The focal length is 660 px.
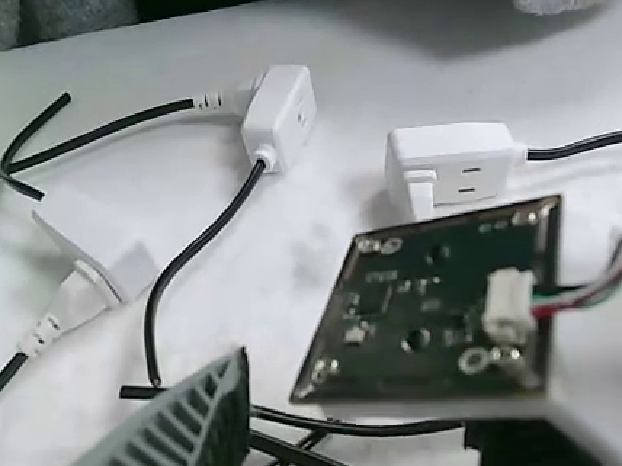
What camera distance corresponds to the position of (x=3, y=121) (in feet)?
1.11

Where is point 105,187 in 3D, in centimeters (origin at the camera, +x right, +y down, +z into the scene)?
(-9.4, -2.1, 29.5)

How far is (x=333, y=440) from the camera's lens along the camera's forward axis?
207mm

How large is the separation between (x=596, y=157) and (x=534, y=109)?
0.04 metres

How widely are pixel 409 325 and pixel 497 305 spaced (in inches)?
0.65

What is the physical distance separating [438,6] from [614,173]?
0.14 meters

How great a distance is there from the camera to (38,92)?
1.146ft

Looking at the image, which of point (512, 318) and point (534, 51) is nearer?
point (512, 318)

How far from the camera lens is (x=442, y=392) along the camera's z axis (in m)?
0.10

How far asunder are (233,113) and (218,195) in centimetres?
5.3

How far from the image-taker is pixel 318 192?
0.907 feet

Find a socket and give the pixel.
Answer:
[454, 169]

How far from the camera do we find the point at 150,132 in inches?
12.44

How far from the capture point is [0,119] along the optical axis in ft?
1.11

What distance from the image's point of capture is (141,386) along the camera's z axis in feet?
0.72

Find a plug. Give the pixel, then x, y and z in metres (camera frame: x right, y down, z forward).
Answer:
(44,328), at (-0.097, 0.035, 0.235)

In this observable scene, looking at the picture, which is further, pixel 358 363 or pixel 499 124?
pixel 499 124

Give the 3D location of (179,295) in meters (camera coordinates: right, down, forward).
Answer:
(-0.050, 0.024, 0.250)
